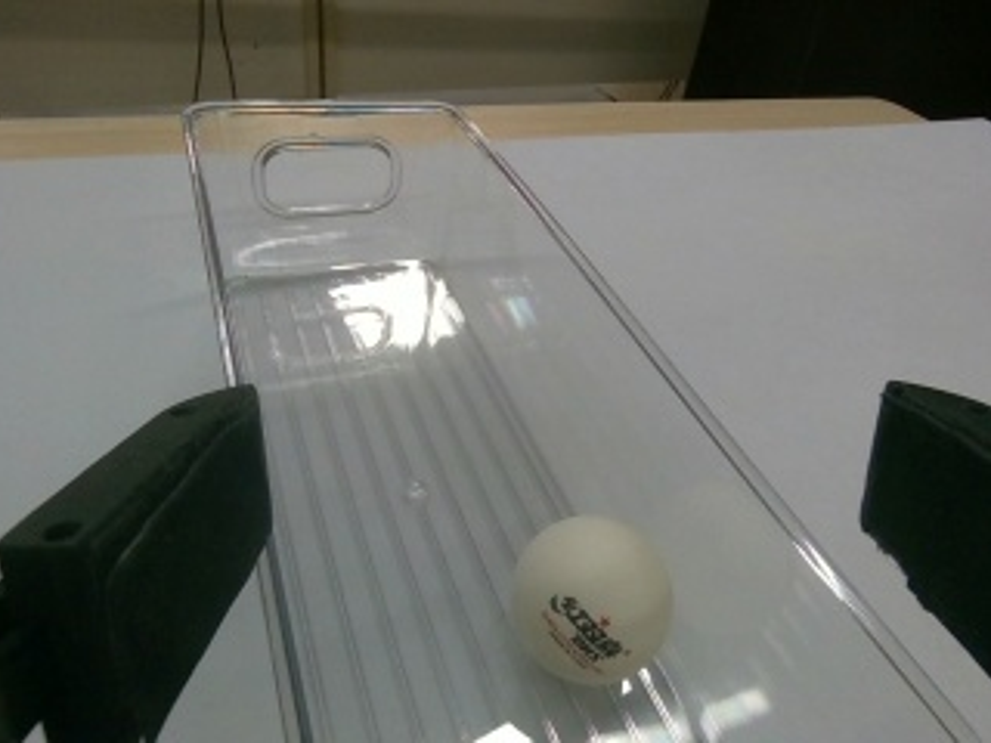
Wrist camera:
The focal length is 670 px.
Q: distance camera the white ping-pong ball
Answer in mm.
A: 154 mm
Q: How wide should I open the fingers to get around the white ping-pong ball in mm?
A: 38 mm
